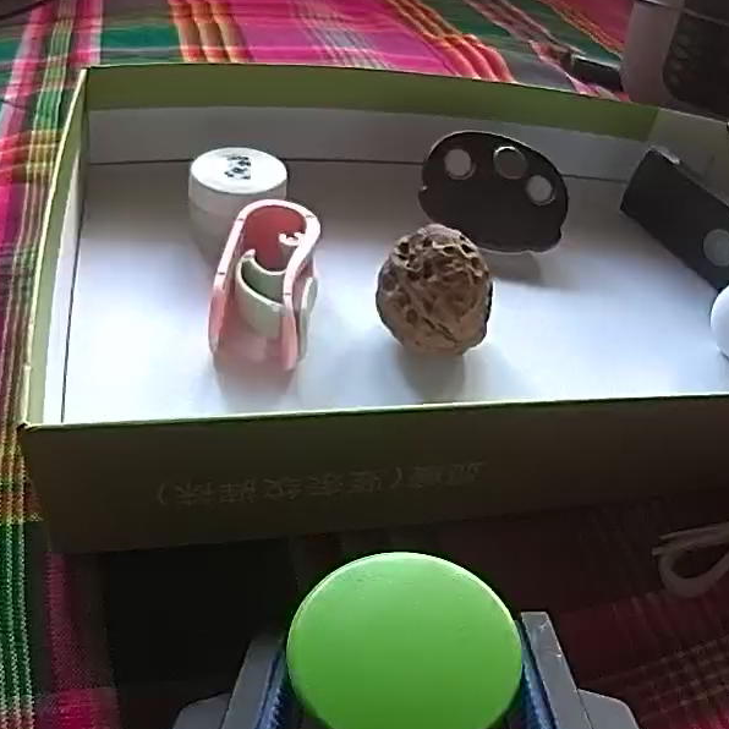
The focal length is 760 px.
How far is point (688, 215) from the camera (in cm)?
23.8
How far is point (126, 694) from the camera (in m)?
0.120
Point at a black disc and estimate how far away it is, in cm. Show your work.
Position in the image: (497, 191)
Endpoints: (420, 171), (566, 214)
Size in pixels = √((566 - 420)² + (214 - 171)²) = 152 px
Actual size ≈ 4.7 cm
Depth = focal length × actual size / size in pixels = 760 × 4.7 / 152 = 23.5 cm
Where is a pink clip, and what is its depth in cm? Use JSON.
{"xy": [264, 280], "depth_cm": 17.5}
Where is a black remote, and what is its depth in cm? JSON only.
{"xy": [707, 228], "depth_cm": 23.4}
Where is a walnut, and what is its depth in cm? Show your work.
Position in the image: (436, 289)
Endpoints: (427, 356), (441, 226)
Size in pixels = √((441 - 427)² + (356 - 226)²) = 131 px
Actual size ≈ 3.1 cm
Depth = focal length × actual size / size in pixels = 760 × 3.1 / 131 = 18.0 cm
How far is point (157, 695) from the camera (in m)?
0.121
